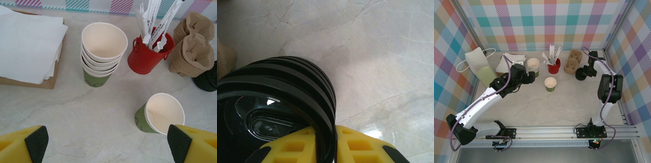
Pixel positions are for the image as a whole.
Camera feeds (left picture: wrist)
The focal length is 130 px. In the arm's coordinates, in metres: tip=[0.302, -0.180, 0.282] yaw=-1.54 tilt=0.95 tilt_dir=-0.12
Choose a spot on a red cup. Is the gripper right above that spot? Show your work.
Red cup: at (149, 56)
Going straight down, the gripper lands at: (84, 145)
Offset right in the image: about 0.152 m
Offset up in the image: about 0.212 m
Image right, in the arm's axes = (cos(yaw), sin(yaw)) = (cos(-1.54), sin(-1.54)) = (0.031, -1.000)
Image up, in the arm's axes = (-sin(yaw), cos(yaw)) = (1.000, 0.031)
Move = offset right * image right + offset up * image up = 0.152 * (0.031, -1.000) + 0.212 * (1.000, 0.031) = (0.217, -0.145) m
Target = tip + move = (0.302, -0.180) + (0.217, -0.145) = (0.519, -0.325) m
Length of the move = sqrt(0.217^2 + (-0.145)^2) = 0.261 m
Lined up (within 0.02 m)? 0.261 >= 0.02, so no
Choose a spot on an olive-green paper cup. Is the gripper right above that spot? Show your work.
Olive-green paper cup: at (158, 115)
Going straight down, the gripper lands at: (84, 145)
Offset right in the image: about 0.200 m
Offset up in the image: about 0.078 m
Image right, in the arm's axes = (cos(yaw), sin(yaw)) = (cos(-1.54), sin(-1.54)) = (0.031, -1.000)
Image up, in the arm's axes = (-sin(yaw), cos(yaw)) = (1.000, 0.031)
Move = offset right * image right + offset up * image up = 0.200 * (0.031, -1.000) + 0.078 * (1.000, 0.031) = (0.084, -0.198) m
Target = tip + move = (0.302, -0.180) + (0.084, -0.198) = (0.386, -0.378) m
Length of the move = sqrt(0.084^2 + (-0.198)^2) = 0.215 m
Lined up (within 0.02 m)? 0.215 >= 0.02, so no
